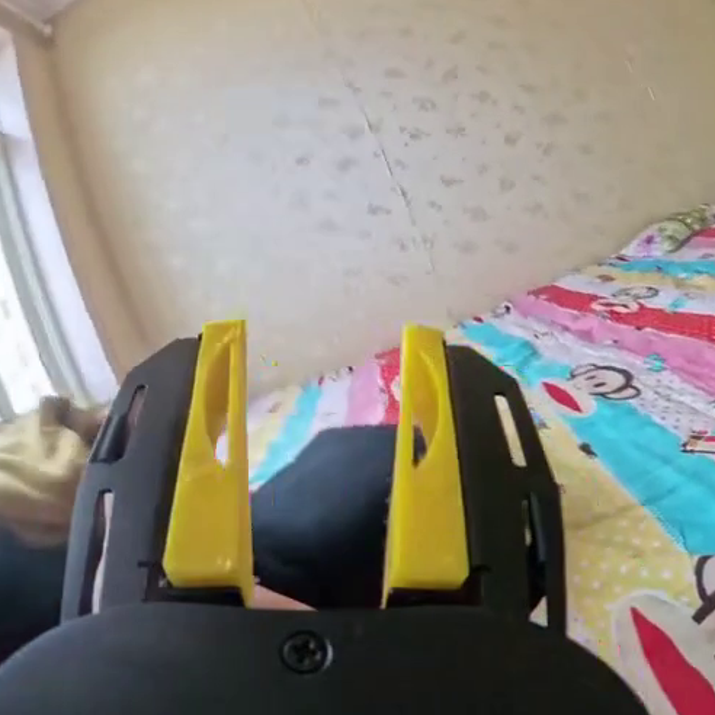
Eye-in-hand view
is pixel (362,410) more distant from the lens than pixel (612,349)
yes
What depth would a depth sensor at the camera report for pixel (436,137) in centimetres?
~162cm
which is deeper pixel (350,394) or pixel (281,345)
pixel (281,345)
